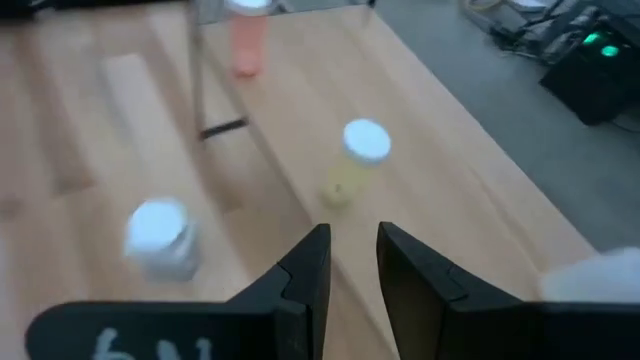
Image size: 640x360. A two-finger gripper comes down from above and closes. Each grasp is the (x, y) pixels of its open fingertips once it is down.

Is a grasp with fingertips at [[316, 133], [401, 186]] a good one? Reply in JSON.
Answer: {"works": true}

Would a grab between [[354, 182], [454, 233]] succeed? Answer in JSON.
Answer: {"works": false, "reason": "finger_hits_object"}

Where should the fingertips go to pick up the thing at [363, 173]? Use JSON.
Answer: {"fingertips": [[319, 157], [382, 178]]}

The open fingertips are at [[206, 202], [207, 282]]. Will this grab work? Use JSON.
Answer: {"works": false, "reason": "slips"}

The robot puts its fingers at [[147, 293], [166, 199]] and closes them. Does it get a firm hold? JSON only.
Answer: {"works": true}

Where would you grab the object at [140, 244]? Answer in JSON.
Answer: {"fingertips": [[119, 262], [207, 225]]}

